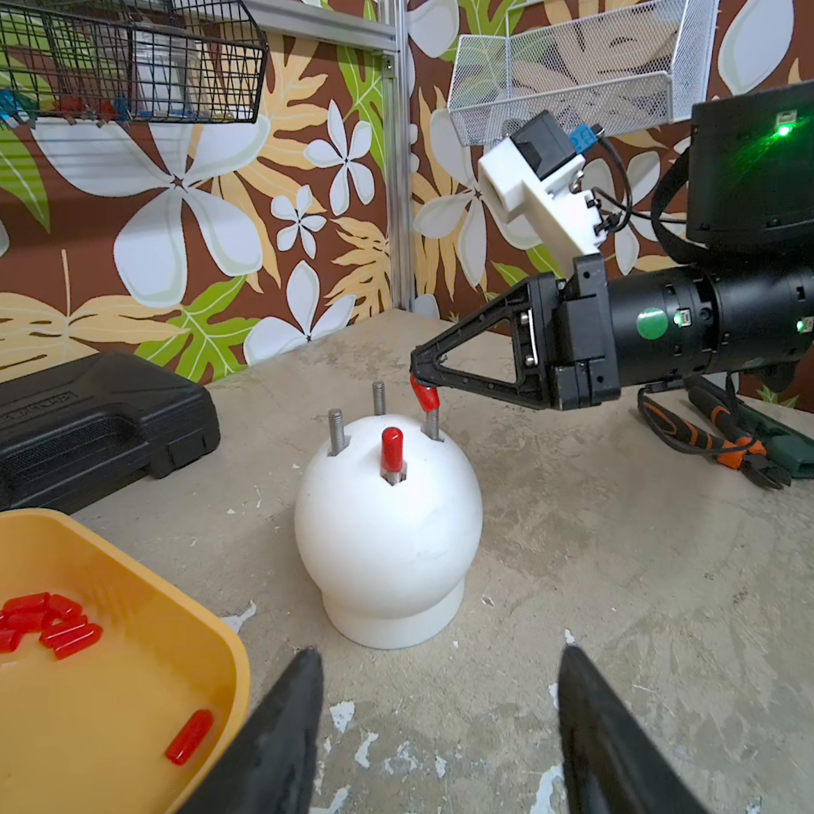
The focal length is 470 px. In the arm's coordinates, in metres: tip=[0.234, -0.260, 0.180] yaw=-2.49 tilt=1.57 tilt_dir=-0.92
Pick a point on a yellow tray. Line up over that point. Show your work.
Yellow tray: at (27, 750)
Going straight down, the gripper lands: below the picture
Gap right in the picture ≈ -0.210 m
Gap up in the picture ≈ 0.077 m
Picture right, in the arm's axes = (cos(yaw), sin(yaw)) = (cos(-2.49), sin(-2.49)) = (-0.795, -0.606)
Picture up, in the arm's axes = (-sin(yaw), cos(yaw)) = (0.606, -0.795)
Move = gap right × picture right + gap up × picture up = -0.210 × (-0.795, -0.606) + 0.077 × (0.606, -0.795) = (0.214, 0.066) m
New position = tip + move = (0.234, -0.260) + (0.214, 0.066) = (0.448, -0.194) m
Distance to move = √(0.214² + 0.066²) = 0.224 m
Lined up before the move (within 0.02 m)? 0.224 ≥ 0.02, so no
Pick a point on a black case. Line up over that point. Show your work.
Black case: at (46, 439)
Going straight down, the gripper lands: below the picture
Gap right in the picture ≈ -0.319 m
Gap up in the picture ≈ 0.265 m
Picture right, in the arm's axes = (cos(yaw), sin(yaw)) = (cos(-2.49), sin(-2.49)) = (-0.795, -0.606)
Picture up, in the arm's axes = (-sin(yaw), cos(yaw)) = (0.606, -0.795)
Move = gap right × picture right + gap up × picture up = -0.319 × (-0.795, -0.606) + 0.265 × (0.606, -0.795) = (0.414, -0.017) m
New position = tip + move = (0.234, -0.260) + (0.414, -0.017) = (0.648, -0.277) m
Distance to move = √(0.414² + (-0.017)²) = 0.414 m
Lined up before the move (within 0.02 m)? 0.414 ≥ 0.02, so no
